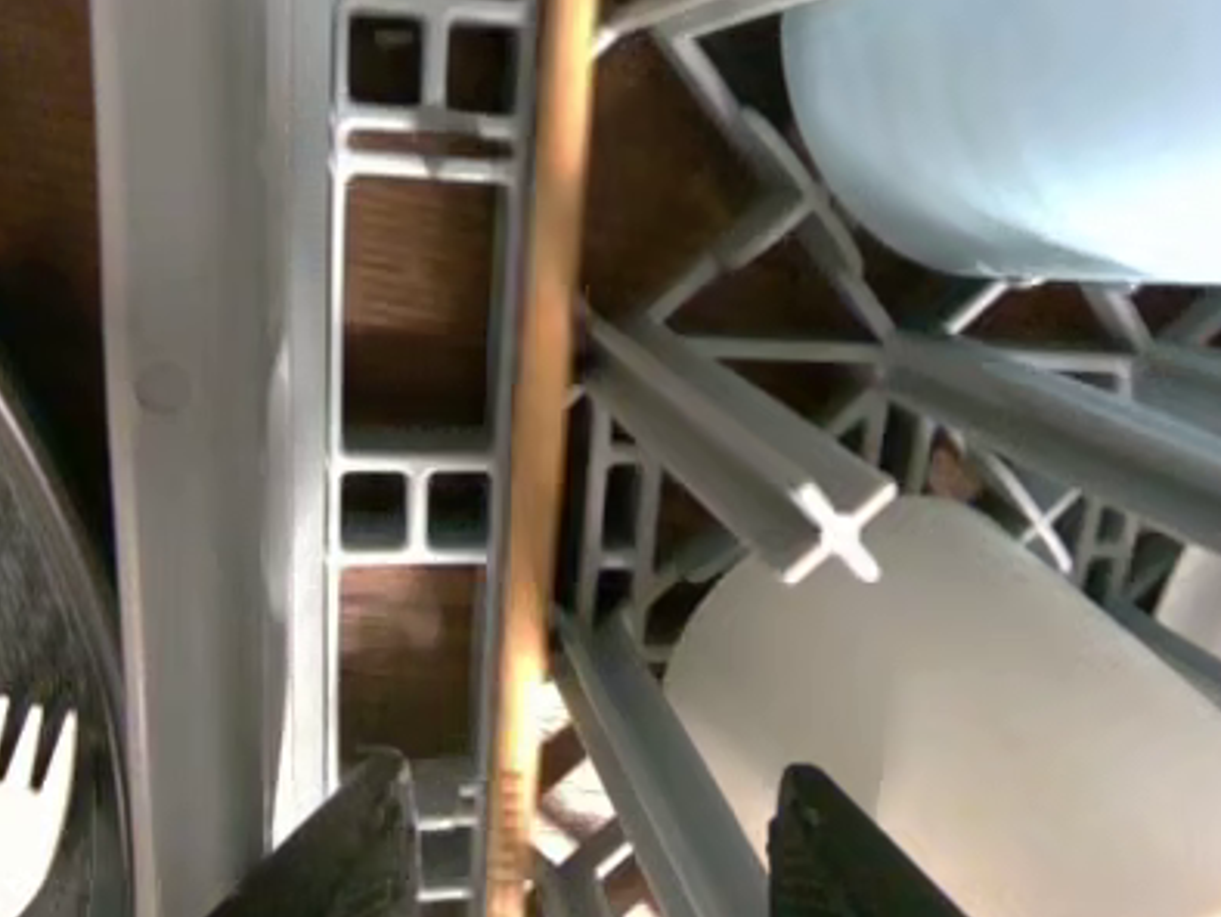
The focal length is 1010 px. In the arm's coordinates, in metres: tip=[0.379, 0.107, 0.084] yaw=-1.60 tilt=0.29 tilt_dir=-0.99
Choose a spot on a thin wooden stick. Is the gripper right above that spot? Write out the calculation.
Thin wooden stick: at (522, 419)
Where the gripper would land: (471, 541)
Offset right in the image ~ 0.007 m
Offset up in the image ~ 0.021 m
Image right, in the arm's axes = (cos(yaw), sin(yaw)) = (cos(-1.60), sin(-1.60)) = (-0.029, -1.000)
Image up, in the arm's axes = (-sin(yaw), cos(yaw)) = (1.000, -0.029)
Move = offset right * image right + offset up * image up = 0.007 * (-0.029, -1.000) + 0.021 * (1.000, -0.029) = (0.021, -0.008) m
Target = tip + move = (0.379, 0.107) + (0.021, -0.008) = (0.400, 0.099) m
Length of the move = sqrt(0.021**2 + (-0.008)**2) = 0.022 m
Lined up (within 0.02 m)? 0.022 >= 0.02, so no
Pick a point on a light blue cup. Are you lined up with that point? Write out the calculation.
Light blue cup: at (1145, 44)
Where the gripper would land: (471, 541)
Offset right in the image ~ 0.052 m
Offset up in the image ~ 0.070 m
Image right, in the arm's axes = (cos(yaw), sin(yaw)) = (cos(-1.60), sin(-1.60)) = (-0.029, -1.000)
Image up, in the arm's axes = (-sin(yaw), cos(yaw)) = (1.000, -0.029)
Move = offset right * image right + offset up * image up = 0.052 * (-0.029, -1.000) + 0.070 * (1.000, -0.029) = (0.068, -0.054) m
Target = tip + move = (0.379, 0.107) + (0.068, -0.054) = (0.447, 0.053) m
Length of the move = sqrt(0.068**2 + (-0.054)**2) = 0.087 m
Lined up (within 0.02 m)? 0.087 >= 0.02, so no
